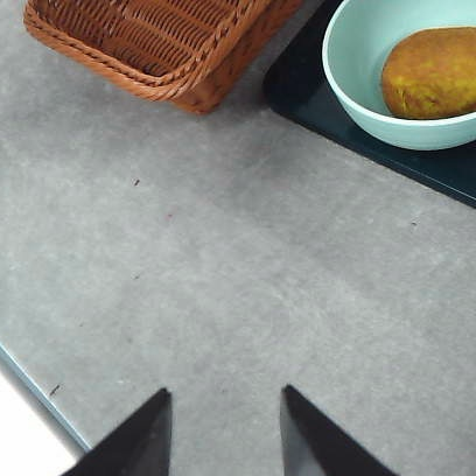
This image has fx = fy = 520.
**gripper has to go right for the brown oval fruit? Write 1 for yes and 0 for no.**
1

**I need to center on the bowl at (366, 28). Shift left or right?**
right

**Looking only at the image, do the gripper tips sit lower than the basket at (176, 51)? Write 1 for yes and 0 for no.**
1

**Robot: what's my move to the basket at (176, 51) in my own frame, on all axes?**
left by 3.7 cm; up by 8.8 cm; forward by 34.6 cm

